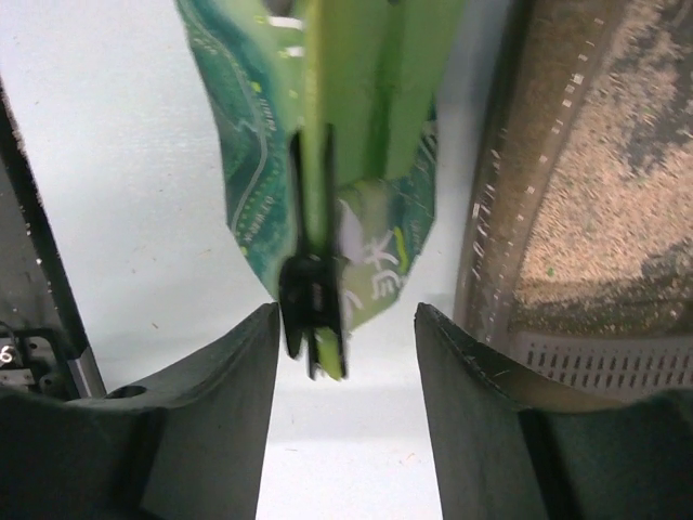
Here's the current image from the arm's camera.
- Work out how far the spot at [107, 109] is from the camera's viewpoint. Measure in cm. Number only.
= 29.9
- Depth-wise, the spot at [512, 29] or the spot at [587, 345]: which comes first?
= spot at [512, 29]
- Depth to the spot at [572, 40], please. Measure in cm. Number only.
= 21.1
